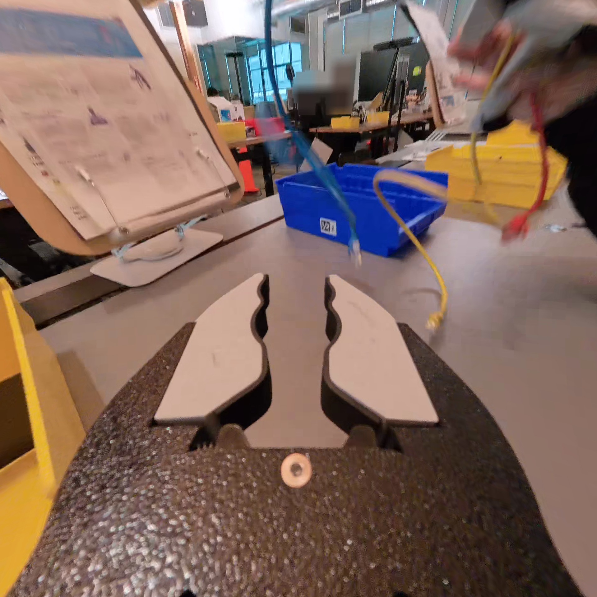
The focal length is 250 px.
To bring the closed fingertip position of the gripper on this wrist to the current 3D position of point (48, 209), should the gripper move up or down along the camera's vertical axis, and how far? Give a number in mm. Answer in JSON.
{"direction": "up", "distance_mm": 98}

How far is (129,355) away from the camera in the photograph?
0.996 ft

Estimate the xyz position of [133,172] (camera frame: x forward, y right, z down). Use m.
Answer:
(0.373, -0.246, -0.187)

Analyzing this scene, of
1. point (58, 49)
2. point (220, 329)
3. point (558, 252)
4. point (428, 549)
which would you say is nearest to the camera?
point (428, 549)

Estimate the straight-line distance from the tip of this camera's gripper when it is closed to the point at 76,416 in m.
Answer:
0.252

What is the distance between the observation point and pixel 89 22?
35.8 centimetres

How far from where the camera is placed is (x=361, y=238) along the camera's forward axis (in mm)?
460

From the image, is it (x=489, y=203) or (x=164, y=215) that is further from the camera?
(x=489, y=203)

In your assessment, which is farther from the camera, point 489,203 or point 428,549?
point 489,203

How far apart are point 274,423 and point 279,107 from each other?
30.1 centimetres

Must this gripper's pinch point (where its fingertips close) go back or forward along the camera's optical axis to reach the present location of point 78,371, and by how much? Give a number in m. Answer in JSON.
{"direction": "forward", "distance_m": 0.146}

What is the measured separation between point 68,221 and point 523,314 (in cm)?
58.5

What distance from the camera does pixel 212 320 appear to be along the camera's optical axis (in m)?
0.093

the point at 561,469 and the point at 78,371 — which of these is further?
the point at 78,371

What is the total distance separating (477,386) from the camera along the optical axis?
0.241 meters

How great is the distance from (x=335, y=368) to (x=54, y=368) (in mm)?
324

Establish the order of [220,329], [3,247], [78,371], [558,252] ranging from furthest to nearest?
[3,247]
[558,252]
[78,371]
[220,329]

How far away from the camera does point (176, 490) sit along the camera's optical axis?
0.151ft

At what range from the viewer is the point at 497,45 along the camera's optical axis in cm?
23.7

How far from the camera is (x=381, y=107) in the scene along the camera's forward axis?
10.857 feet

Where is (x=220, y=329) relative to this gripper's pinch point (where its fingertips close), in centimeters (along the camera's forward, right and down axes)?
(-5.4, -2.7, 2.2)

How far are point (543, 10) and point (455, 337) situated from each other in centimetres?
26.9

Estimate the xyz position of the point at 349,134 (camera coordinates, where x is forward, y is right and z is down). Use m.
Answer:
(3.246, 0.667, -2.122)

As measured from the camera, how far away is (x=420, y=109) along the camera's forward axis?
393.5 cm

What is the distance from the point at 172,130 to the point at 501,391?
1.901ft

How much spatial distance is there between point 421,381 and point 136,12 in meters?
0.664

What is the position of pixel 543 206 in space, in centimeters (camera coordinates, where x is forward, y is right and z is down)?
(59.3, 58.1, -21.7)
